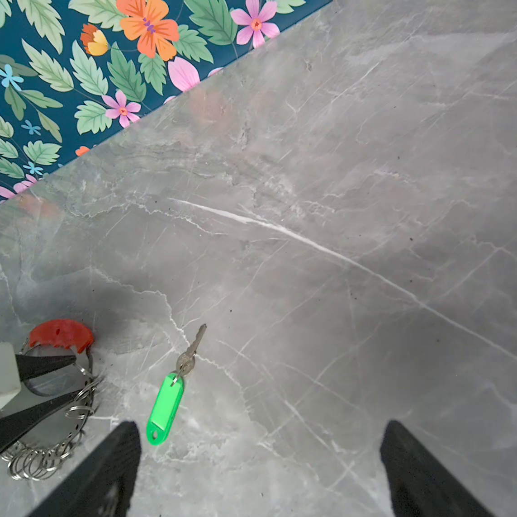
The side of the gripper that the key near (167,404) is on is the left.
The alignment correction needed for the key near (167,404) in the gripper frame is 6.7 cm left and 10.7 cm down.
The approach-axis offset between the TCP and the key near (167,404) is 9.9 cm.
